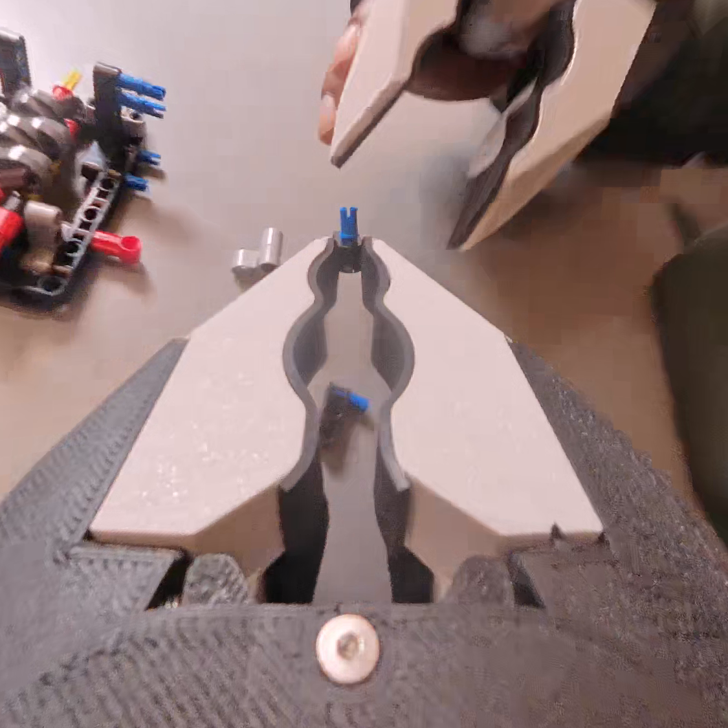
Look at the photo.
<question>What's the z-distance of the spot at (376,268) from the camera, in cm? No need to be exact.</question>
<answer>Estimated at 12 centimeters.</answer>
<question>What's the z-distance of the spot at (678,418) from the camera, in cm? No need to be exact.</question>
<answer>Estimated at 25 centimeters.</answer>
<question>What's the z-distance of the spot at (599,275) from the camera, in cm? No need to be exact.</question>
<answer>Estimated at 28 centimeters.</answer>
